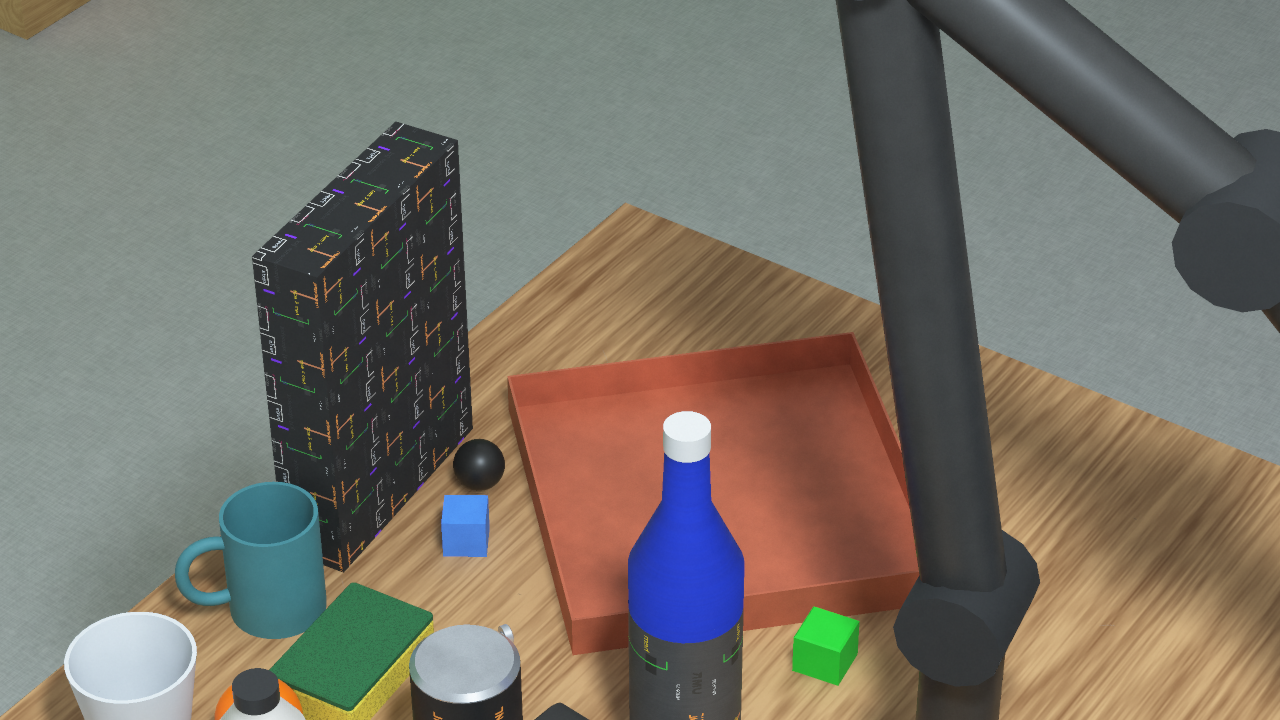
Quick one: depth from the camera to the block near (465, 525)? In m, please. 2.17
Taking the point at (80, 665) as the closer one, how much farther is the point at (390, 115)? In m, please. 2.23
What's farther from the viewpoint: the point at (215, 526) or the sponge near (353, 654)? point at (215, 526)
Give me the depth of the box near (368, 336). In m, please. 2.10
